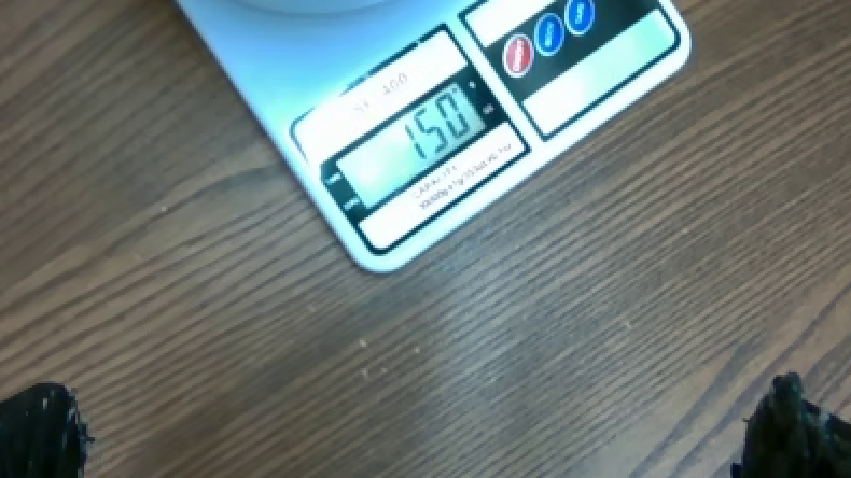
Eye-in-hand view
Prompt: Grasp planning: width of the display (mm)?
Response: The true width of the display is 20 mm.

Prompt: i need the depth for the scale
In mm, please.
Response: From where the picture was taken, the scale is about 249 mm away.

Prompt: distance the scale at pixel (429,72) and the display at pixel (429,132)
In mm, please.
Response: The scale at pixel (429,72) and the display at pixel (429,132) are 21 mm apart.

